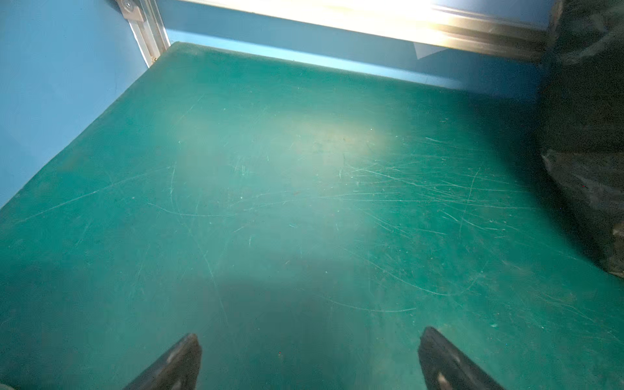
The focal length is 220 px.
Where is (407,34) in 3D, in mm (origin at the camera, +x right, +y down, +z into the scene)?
(124, -206, 272)

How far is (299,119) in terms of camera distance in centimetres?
26.9

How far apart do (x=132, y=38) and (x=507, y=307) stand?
20.45 inches

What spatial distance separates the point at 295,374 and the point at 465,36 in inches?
15.01

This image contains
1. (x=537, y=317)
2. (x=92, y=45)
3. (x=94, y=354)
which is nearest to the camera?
(x=94, y=354)

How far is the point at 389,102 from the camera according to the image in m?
0.310

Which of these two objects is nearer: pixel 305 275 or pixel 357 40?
pixel 305 275

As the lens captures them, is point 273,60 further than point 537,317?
Yes

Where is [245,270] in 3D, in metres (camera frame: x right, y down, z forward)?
(-0.047, 0.042, 0.164)

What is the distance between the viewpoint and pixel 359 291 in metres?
0.165

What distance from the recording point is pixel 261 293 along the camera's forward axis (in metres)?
0.157

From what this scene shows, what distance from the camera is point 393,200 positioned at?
21.6 cm

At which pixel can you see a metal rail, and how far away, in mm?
[371, 20], 268 mm

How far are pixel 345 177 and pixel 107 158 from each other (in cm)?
23.1

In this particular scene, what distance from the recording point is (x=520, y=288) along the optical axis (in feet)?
0.590

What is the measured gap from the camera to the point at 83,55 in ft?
0.825

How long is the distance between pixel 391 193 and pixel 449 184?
0.234ft

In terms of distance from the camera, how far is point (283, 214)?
194 millimetres
